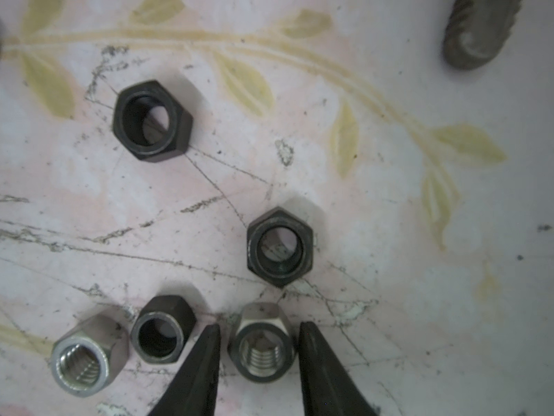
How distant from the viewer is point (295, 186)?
0.305 ft

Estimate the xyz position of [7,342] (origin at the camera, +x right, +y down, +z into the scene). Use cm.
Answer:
(-11.7, 5.5, 9.1)

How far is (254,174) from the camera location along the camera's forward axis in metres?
0.092

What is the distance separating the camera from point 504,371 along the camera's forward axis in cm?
10.4

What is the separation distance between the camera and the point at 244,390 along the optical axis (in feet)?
0.325

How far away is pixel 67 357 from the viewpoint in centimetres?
8.3

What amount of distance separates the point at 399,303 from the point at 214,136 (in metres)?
0.097

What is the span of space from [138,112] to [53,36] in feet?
0.156

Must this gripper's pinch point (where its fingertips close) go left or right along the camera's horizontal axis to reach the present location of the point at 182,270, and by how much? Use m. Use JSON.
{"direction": "left", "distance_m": 0.031}

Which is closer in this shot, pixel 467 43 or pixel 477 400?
pixel 467 43

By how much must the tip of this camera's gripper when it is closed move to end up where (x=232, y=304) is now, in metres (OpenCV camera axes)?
(-0.010, -0.013, 0.000)

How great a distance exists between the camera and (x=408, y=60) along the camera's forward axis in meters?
0.092

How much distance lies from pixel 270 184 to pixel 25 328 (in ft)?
0.393

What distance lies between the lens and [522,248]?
0.329 ft

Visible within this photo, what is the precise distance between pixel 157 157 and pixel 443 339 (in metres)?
0.130

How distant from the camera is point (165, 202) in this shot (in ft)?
0.297

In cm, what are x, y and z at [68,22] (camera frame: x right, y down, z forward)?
(-8.1, -6.7, 8.2)

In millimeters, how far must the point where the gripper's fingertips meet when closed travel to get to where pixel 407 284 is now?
63

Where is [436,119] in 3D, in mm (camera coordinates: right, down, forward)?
(60, -31, 94)

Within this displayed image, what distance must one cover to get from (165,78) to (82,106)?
3.5 centimetres

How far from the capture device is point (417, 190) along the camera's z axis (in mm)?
96

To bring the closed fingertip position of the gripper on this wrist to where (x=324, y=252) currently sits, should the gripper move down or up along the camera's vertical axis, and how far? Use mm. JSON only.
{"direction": "up", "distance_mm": 33}

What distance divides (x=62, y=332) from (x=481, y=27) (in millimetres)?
193
